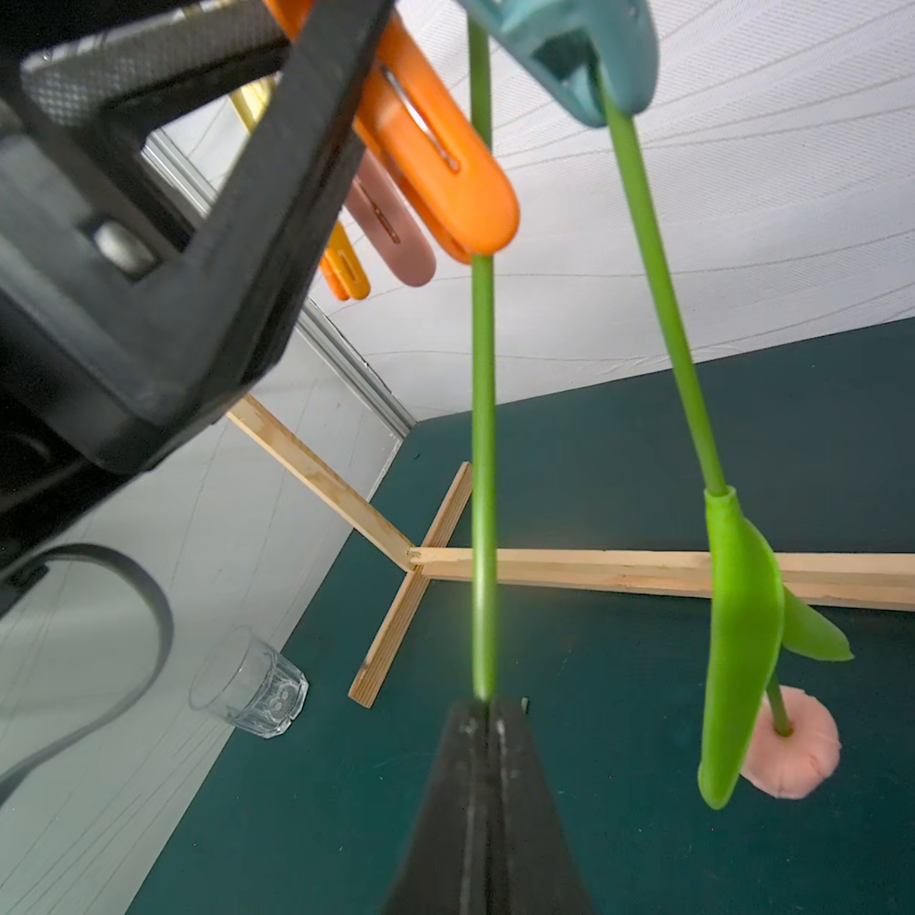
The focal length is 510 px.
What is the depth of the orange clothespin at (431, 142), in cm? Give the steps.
True size ≈ 1.7 cm
Edge pixels: (389, 171), (466, 119)
Size in pixels = √((466 - 389)² + (171 - 119)²) = 93 px
Depth = focal length · true size / size in pixels = 510 · 1.7 / 93 = 9.3 cm
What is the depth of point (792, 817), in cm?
26.7
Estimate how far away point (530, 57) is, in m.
0.09
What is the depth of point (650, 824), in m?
0.30
